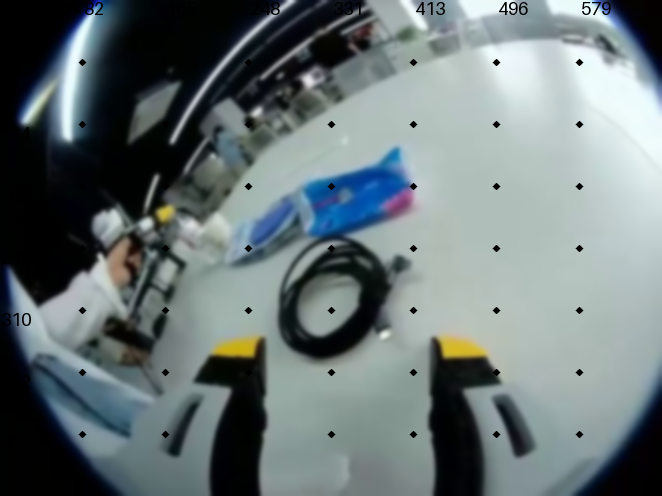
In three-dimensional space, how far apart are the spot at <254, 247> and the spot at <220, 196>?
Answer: around 468.6 centimetres
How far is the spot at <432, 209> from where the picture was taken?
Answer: around 18.5 centimetres
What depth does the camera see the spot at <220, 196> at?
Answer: around 416.3 centimetres
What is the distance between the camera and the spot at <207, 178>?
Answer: around 409.7 centimetres
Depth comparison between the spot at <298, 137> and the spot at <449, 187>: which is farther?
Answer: the spot at <298, 137>
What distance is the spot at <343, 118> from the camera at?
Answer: around 58.5 centimetres
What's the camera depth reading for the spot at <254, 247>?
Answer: around 33.6 centimetres
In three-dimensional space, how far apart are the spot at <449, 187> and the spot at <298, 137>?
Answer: around 75.8 centimetres
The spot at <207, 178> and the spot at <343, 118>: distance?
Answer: around 477.8 centimetres
